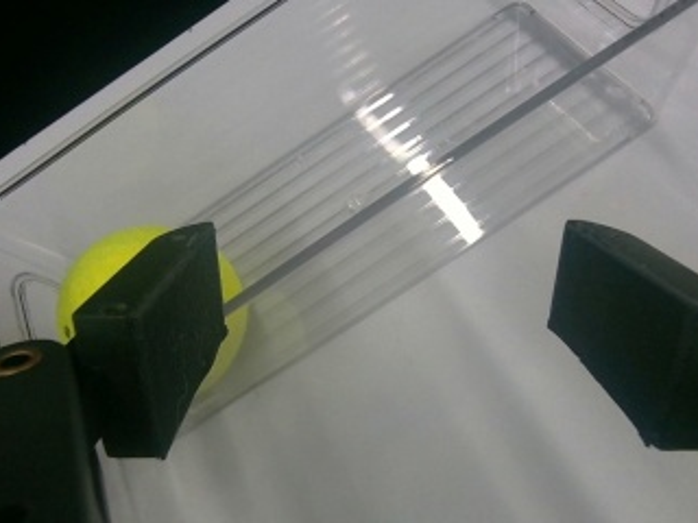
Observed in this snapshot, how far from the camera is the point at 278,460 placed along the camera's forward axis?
191 millimetres

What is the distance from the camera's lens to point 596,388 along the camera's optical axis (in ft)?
0.551

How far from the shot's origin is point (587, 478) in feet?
0.523

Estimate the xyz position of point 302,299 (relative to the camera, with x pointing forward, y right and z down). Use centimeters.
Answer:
(21.1, -2.1, 1.7)

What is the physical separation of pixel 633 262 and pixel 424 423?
12.0 cm

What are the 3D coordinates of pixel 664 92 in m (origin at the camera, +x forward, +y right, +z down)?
(0.199, 0.135, -0.072)

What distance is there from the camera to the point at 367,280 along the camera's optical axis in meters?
0.205

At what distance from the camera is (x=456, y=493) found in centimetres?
16.9

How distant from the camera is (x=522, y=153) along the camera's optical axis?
0.205 meters

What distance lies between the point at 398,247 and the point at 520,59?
0.358 ft

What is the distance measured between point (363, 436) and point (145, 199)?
0.171 metres

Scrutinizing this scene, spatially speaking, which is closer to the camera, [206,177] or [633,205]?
[633,205]

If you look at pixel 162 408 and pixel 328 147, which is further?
pixel 328 147

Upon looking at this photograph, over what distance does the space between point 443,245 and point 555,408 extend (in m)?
0.076

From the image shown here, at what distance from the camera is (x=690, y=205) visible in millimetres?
181

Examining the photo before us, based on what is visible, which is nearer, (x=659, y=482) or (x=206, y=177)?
(x=659, y=482)

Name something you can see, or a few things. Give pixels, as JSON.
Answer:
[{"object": "ribbed tray floor", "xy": [417, 186]}, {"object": "ball", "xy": [105, 280]}]

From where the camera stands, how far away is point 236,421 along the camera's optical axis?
20.2 centimetres
